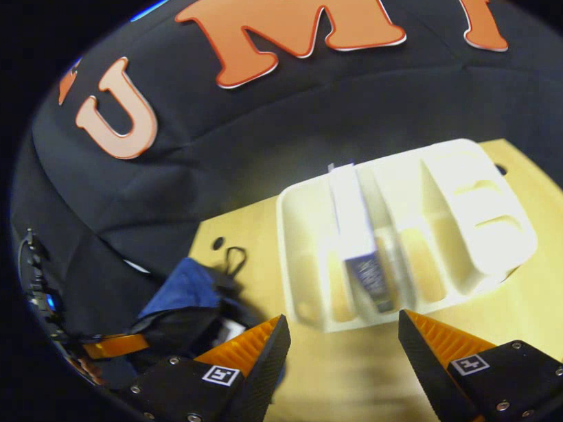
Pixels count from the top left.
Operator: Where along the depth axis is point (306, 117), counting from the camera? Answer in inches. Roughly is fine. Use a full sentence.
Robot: The estimated depth of point (306, 117) from the camera is 16 in.
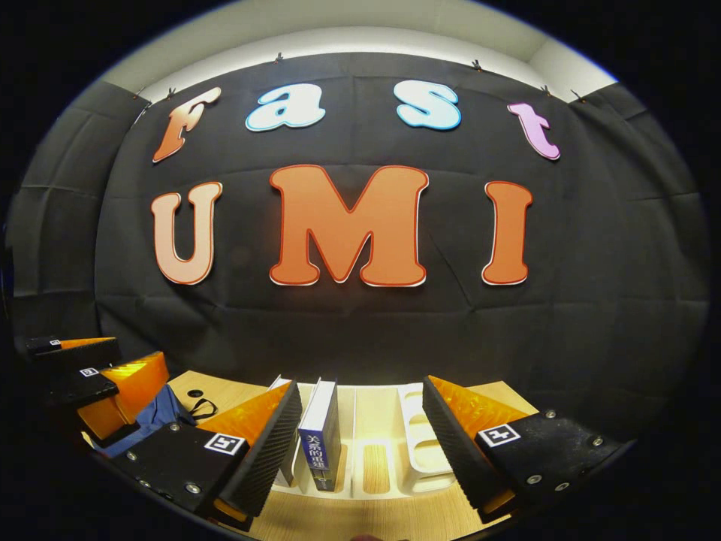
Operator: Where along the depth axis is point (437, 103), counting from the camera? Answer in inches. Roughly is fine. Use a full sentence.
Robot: The estimated depth of point (437, 103) from the camera is 19 in.
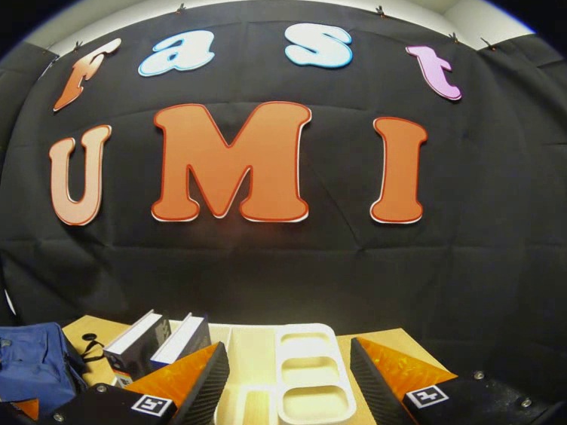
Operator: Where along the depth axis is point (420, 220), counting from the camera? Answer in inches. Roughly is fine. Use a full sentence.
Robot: The estimated depth of point (420, 220) from the camera is 21 in.
